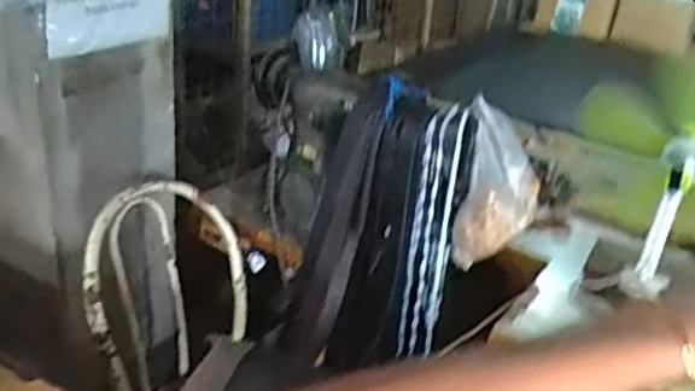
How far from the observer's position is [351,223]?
1.470 m

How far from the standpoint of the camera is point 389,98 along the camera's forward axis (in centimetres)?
137.0

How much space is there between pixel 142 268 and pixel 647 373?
1.433m

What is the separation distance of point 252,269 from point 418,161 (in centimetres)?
49.0

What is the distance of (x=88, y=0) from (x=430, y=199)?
28.54 inches

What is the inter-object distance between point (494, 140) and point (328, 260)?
435 millimetres

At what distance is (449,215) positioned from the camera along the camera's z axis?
4.664 ft

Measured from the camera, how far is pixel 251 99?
210.3cm

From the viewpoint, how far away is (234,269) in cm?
161.6

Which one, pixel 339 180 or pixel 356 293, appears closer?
pixel 339 180

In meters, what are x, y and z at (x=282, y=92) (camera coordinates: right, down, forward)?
(-0.143, -0.229, 1.631)

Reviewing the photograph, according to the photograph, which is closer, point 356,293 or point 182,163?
point 356,293

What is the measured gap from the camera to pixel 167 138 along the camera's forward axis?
1.644 meters

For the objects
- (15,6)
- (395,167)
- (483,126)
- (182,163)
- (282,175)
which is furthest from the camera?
(182,163)

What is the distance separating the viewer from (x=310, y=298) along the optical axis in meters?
1.556

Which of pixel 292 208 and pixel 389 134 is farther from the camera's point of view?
pixel 292 208

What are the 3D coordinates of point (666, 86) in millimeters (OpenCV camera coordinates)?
(690, -236, 1586)

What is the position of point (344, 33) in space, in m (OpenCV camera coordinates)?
(-0.008, -0.409, 1.850)

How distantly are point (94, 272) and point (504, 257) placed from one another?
0.809 m

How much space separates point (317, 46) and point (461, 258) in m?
0.523

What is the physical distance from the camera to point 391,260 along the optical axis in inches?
60.62

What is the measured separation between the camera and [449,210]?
1.415 m

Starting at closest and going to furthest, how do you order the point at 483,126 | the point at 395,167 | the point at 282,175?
the point at 483,126 < the point at 395,167 < the point at 282,175
